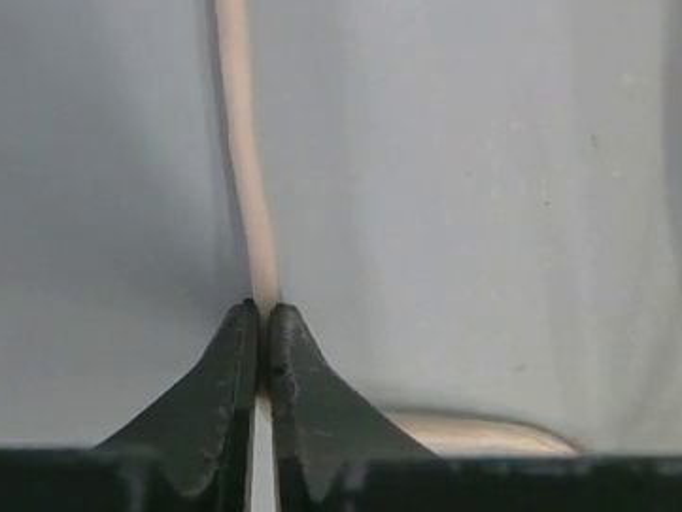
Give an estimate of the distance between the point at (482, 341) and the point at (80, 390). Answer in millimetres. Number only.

86

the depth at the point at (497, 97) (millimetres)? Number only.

142

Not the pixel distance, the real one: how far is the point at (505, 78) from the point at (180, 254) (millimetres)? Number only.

71

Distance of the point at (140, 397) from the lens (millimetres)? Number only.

155

